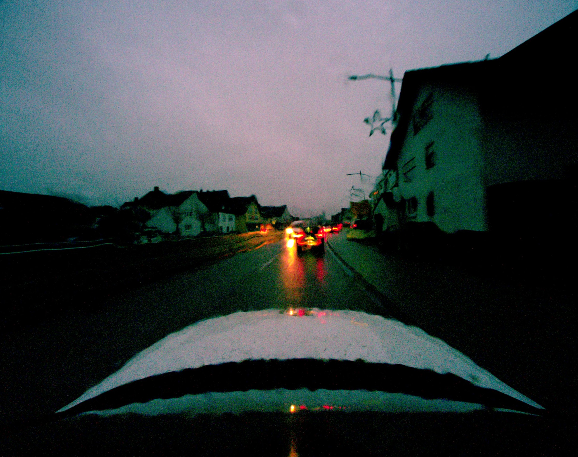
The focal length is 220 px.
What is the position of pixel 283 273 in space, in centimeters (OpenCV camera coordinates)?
(-34, 157, 750)

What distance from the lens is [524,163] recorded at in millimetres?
8489

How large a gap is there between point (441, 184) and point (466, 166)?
7.40 ft

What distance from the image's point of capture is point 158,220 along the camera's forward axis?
40.5m

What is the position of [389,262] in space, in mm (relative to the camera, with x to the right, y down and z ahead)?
(3689, 1343, 8288)

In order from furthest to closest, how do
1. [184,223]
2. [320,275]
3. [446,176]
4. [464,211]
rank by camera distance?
[184,223], [446,176], [464,211], [320,275]

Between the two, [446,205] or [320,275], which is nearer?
[320,275]

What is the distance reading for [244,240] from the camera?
19.6m

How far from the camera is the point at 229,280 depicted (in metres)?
6.75

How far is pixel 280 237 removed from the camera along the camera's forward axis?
3138 centimetres

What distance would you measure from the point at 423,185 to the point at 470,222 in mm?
5128

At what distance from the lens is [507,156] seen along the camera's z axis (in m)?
8.59

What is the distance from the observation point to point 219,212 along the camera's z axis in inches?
2187

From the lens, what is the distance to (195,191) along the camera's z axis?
44.0 m

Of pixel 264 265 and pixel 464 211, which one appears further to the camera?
pixel 464 211

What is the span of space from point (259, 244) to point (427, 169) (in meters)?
14.7

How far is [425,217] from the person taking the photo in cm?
1402

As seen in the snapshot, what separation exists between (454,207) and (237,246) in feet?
46.9

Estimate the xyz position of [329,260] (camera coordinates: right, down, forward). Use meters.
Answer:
(1.64, 1.50, 9.83)

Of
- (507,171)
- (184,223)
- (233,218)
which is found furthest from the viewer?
(233,218)

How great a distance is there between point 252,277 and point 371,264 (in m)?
4.46

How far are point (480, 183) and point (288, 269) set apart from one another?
8.61m

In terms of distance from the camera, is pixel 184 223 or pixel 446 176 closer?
pixel 446 176
